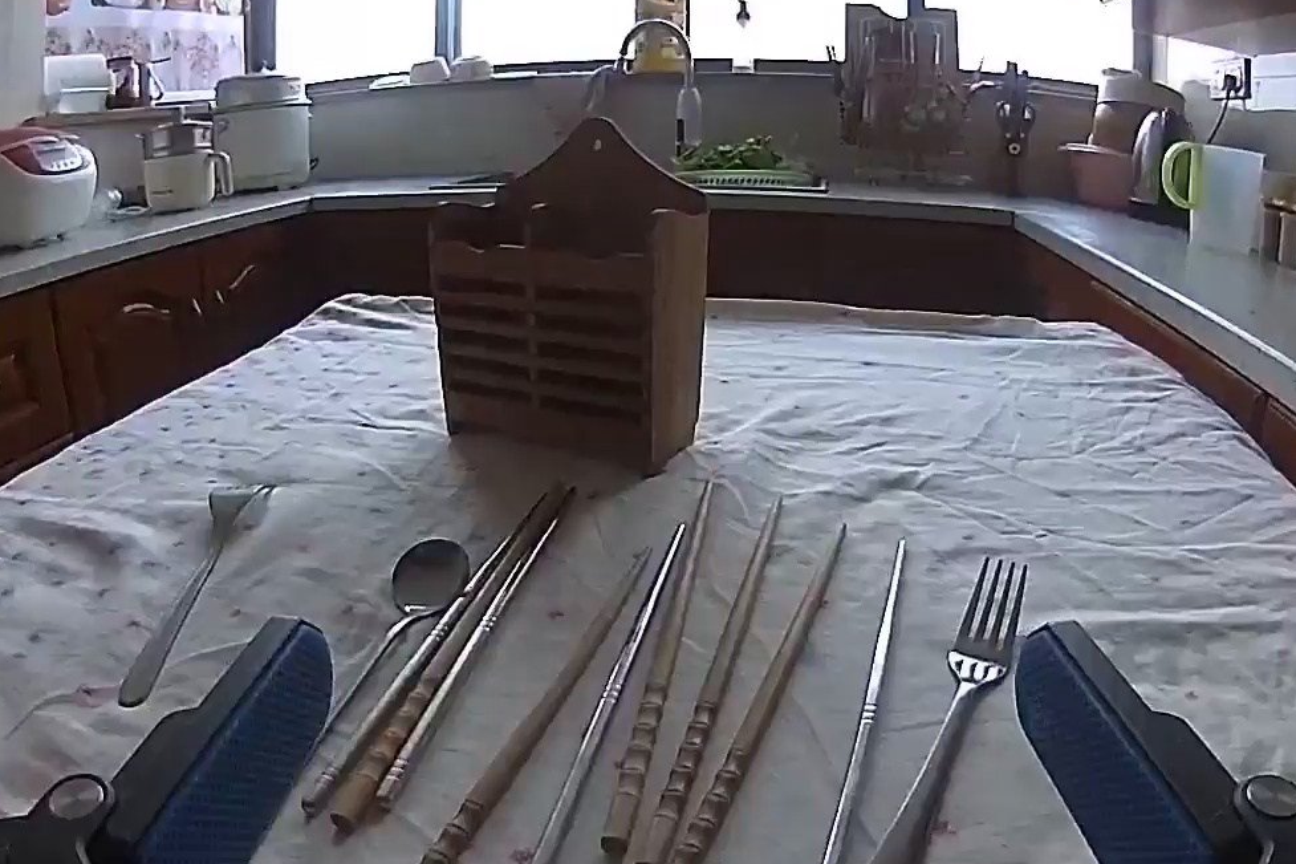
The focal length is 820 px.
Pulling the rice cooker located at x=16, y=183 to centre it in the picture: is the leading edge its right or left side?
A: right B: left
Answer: A
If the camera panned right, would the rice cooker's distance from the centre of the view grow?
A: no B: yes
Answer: B
